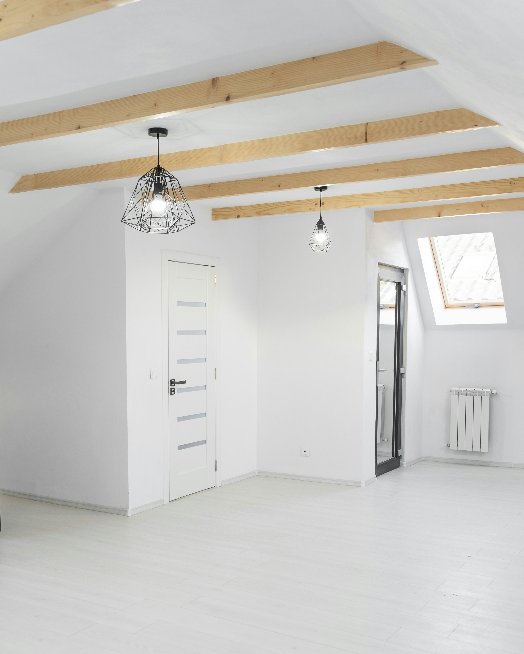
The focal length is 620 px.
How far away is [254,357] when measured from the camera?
21.4 ft

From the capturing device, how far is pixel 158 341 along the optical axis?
531 centimetres

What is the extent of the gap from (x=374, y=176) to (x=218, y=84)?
73.9 inches

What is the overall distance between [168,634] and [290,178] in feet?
10.6

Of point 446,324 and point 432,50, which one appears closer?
point 432,50

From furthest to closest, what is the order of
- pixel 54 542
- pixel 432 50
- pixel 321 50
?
1. pixel 54 542
2. pixel 321 50
3. pixel 432 50

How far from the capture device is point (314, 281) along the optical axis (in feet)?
20.4

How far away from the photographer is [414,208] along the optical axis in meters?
5.94

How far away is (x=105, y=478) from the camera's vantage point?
514 centimetres

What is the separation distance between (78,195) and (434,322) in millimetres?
4288

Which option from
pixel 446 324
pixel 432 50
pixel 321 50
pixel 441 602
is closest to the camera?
pixel 432 50

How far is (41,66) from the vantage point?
2703 millimetres

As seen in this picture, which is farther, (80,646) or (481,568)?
(481,568)

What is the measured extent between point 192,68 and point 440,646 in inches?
114

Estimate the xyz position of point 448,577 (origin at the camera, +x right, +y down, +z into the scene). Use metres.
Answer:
(1.13, 1.52, 3.76)

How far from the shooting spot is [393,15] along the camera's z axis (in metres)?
1.91

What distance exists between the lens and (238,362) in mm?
6293

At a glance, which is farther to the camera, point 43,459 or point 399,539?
point 43,459

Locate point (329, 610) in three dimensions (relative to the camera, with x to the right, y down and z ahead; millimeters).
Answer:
(359, 1503, 3285)

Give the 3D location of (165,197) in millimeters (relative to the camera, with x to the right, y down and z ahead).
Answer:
(-567, -765, 3666)

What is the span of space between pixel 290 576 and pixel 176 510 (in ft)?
5.43

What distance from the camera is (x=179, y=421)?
5.53m

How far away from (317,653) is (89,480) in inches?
116
